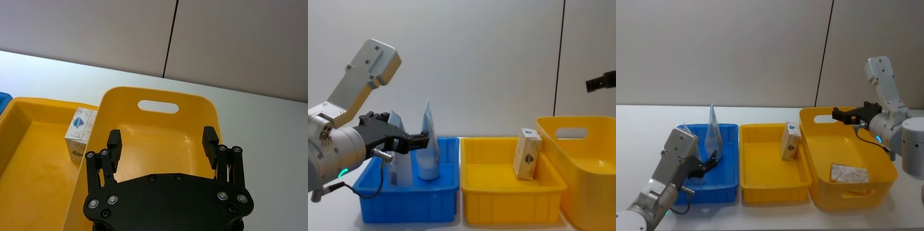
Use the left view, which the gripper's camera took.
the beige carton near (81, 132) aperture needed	3.4cm
